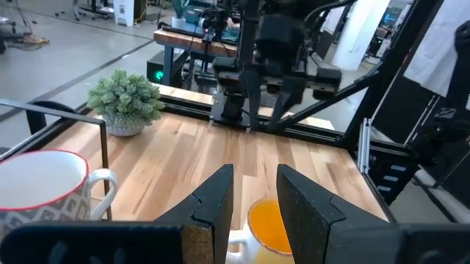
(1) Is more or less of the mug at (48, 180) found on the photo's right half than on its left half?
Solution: Less
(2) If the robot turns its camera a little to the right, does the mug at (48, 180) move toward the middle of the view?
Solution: No
